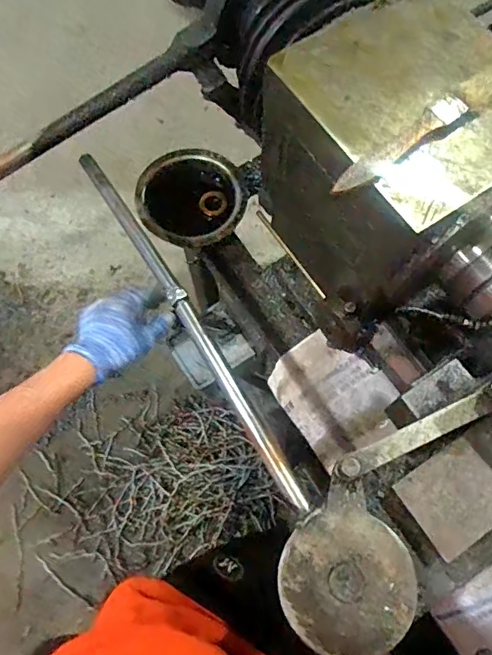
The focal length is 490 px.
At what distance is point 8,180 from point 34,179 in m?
0.09

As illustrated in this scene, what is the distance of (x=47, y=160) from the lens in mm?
1444

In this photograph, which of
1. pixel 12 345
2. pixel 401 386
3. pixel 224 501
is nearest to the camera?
pixel 401 386

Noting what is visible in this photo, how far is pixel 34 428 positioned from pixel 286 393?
29.4cm

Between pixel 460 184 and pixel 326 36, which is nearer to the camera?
pixel 460 184

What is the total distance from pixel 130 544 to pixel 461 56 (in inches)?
46.73

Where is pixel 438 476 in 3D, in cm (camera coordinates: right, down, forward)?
(15.5, 12.0, 39.3)

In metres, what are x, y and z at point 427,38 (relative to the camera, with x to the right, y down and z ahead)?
(0.133, -0.212, 0.358)

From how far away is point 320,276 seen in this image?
1.981 feet

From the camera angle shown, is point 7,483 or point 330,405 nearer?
point 330,405

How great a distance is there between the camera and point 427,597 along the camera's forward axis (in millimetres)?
381

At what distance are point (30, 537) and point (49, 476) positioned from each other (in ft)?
0.49

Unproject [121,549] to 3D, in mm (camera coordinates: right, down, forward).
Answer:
(-302, 539, 1184)

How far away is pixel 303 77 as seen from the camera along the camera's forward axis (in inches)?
13.75

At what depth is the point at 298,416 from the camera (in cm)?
60.0

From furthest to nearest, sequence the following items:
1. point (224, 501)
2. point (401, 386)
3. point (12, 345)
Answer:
point (12, 345) > point (224, 501) > point (401, 386)

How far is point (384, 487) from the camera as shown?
402mm

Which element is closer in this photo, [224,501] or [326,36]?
[326,36]

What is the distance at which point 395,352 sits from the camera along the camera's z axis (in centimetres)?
46.4

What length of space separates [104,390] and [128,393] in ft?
0.20

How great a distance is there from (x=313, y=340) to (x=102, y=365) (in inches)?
9.42

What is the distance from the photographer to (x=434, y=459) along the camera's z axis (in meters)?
0.40

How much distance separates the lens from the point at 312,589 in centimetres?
35.9
